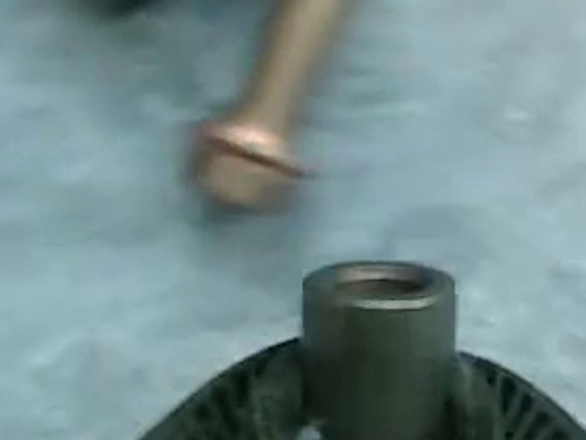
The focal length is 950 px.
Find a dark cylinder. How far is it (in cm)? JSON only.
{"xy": [377, 320], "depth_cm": 10.9}
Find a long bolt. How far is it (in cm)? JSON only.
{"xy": [246, 166], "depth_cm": 13.5}
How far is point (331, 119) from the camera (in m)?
0.149
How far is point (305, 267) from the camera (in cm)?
15.0
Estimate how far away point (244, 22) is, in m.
0.148
